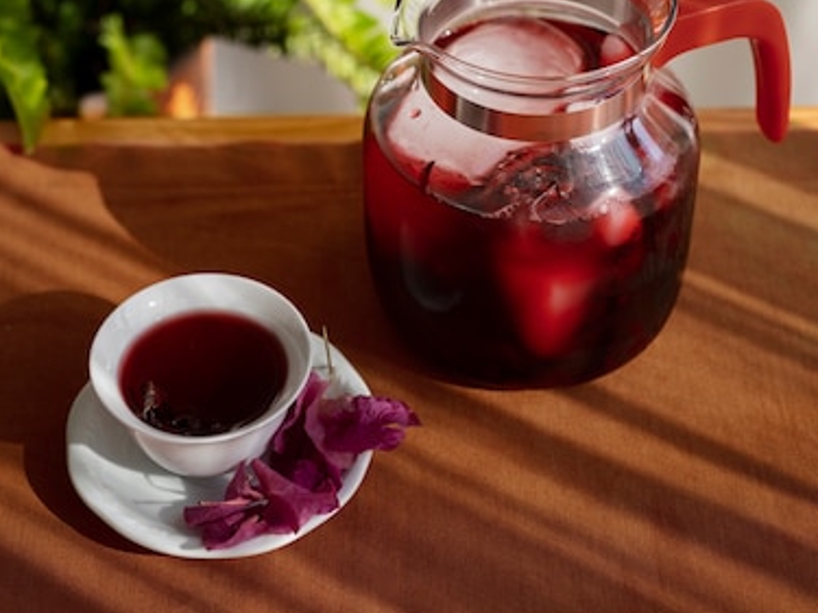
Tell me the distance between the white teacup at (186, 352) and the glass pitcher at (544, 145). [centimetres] 16.3
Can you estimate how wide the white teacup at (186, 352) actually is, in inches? 3.3
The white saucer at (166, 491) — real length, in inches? 4.5
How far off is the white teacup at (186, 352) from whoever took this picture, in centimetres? 94.4
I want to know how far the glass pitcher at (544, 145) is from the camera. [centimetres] 91.4
